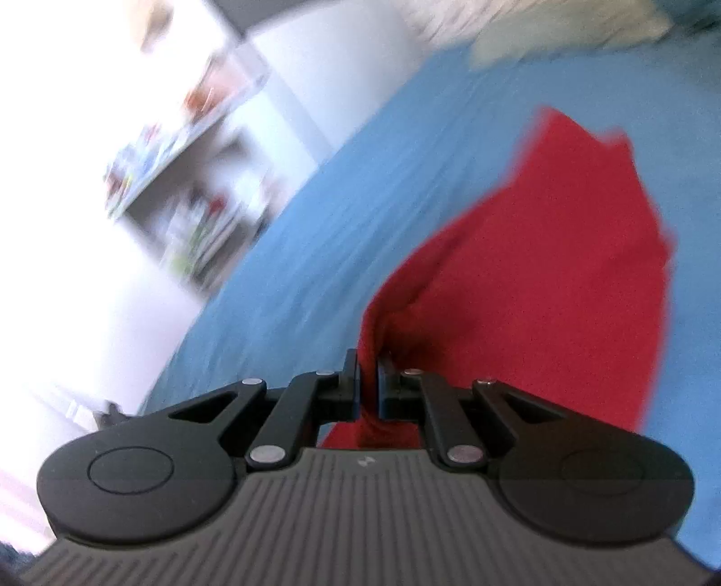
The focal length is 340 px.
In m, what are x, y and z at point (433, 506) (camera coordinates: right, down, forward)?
(0.011, 0.036, 0.045)

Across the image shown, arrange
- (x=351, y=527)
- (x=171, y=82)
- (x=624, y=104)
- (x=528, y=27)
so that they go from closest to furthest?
(x=351, y=527)
(x=624, y=104)
(x=528, y=27)
(x=171, y=82)

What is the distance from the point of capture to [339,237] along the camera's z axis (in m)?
0.53

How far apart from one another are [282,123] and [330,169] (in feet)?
1.74

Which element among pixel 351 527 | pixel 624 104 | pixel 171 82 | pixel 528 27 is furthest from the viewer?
pixel 171 82

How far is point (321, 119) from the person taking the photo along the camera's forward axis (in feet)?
3.68

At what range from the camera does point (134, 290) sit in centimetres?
103.3

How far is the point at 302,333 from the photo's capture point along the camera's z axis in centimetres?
42.0

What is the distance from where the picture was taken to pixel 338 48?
41.81 inches

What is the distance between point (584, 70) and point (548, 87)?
0.14 m

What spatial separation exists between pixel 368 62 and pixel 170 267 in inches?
43.97

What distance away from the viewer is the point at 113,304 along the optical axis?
991 millimetres

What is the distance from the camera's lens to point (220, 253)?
3.696ft

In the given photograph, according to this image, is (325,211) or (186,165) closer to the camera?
(325,211)

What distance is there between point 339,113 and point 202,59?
22.25 inches

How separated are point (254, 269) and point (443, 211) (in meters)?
0.35

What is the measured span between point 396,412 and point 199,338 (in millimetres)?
536

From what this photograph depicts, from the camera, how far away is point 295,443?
0.202ft

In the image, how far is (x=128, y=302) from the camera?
102.8 cm

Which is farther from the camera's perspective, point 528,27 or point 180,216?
point 180,216

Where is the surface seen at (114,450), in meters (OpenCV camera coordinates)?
(-0.052, 0.034, 0.048)

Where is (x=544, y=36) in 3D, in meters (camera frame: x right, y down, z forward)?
(0.472, -0.663, 0.607)

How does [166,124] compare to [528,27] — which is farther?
[166,124]
